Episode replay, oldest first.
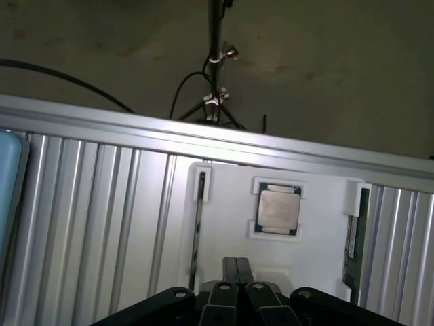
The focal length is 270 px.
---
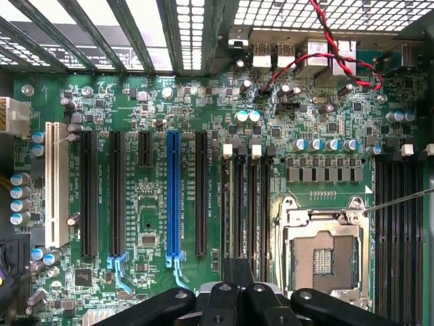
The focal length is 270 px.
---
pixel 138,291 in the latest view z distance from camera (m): 0.199
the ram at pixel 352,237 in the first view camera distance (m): 0.284
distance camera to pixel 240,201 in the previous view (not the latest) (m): 0.292
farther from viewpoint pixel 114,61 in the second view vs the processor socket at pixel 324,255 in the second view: processor socket at pixel 324,255 in the second view
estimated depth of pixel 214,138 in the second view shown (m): 0.204
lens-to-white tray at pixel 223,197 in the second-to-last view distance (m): 0.292
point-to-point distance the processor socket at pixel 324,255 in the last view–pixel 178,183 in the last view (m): 0.127
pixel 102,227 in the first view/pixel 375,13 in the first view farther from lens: pixel 375,13 in the first view
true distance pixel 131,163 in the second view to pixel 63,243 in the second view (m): 0.073
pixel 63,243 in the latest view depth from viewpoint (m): 0.186
